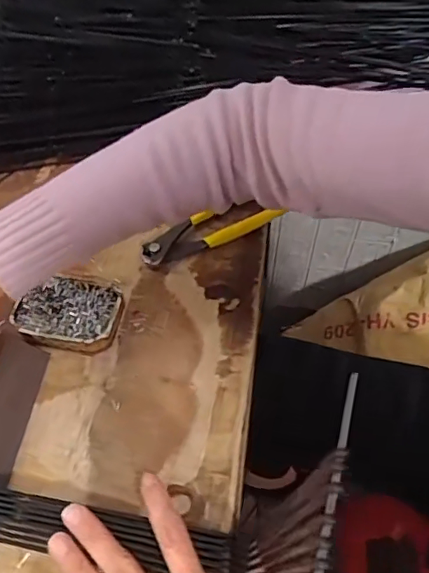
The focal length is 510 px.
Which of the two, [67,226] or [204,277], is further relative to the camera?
[204,277]

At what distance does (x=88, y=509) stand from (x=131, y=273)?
8.15 inches

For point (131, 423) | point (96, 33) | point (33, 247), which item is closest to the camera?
point (33, 247)

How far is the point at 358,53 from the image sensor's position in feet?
1.881

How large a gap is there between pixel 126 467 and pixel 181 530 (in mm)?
66

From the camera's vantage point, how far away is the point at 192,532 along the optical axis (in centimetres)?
33.7

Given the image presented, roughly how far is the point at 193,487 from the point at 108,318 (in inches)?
5.76

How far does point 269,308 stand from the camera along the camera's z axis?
4.126 feet

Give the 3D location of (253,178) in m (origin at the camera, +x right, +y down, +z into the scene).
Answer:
(0.028, -0.078, 0.363)

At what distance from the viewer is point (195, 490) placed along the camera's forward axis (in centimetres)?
35.7

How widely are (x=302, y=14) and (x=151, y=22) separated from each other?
0.170 meters

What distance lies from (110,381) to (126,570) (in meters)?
0.139

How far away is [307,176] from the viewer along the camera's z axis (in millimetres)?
340

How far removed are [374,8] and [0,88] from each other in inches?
16.79

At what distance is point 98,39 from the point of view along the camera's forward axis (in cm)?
54.1

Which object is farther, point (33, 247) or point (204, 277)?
point (204, 277)

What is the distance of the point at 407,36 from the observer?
0.579 m

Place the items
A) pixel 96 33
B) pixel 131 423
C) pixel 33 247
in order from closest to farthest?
pixel 33 247, pixel 131 423, pixel 96 33

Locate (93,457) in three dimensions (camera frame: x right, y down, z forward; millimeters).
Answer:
(-90, 126, 373)

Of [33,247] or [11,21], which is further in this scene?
[11,21]

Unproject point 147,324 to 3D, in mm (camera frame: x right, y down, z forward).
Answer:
(-58, 32, 432)

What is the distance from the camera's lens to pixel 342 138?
33.4 centimetres

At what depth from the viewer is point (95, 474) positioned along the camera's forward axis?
1.201 ft
